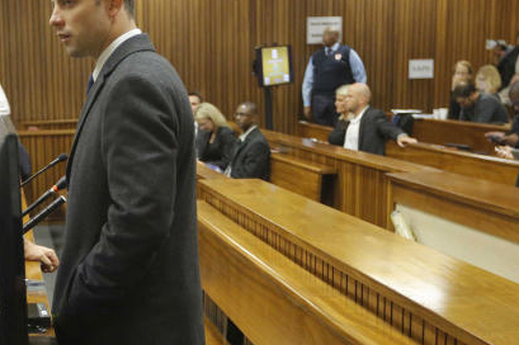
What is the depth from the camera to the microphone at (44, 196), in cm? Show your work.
Opposite edges: (24, 214), (66, 178)
Real size across the line of sight ≈ 11.9 cm
Apparent size = √((66 − 24)² + (214 − 178)²) = 55 px
Focal length ≈ 940 px
Distance from the camera = focal length × real size / apparent size = 940 × 11.9 / 55 = 203.4 cm
